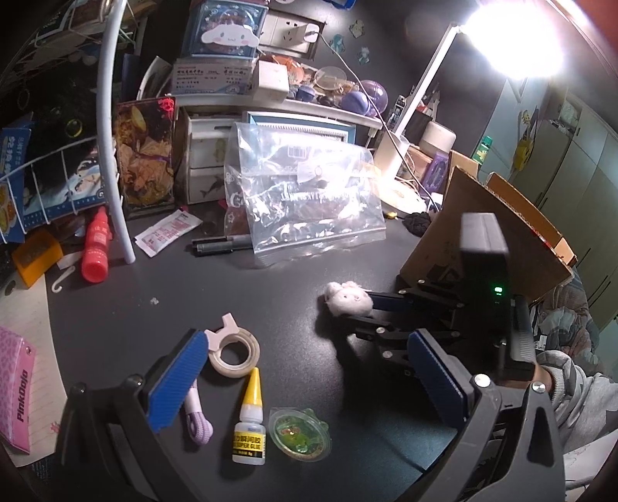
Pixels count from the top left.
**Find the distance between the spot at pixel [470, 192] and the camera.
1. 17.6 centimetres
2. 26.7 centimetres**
1

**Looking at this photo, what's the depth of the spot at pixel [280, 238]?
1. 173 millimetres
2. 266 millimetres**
2

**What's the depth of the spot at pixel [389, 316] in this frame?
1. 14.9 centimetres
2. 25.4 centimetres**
2

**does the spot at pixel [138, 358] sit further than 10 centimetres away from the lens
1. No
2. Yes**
2

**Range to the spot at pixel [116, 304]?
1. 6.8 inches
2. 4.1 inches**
1

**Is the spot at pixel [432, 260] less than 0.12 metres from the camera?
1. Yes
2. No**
2

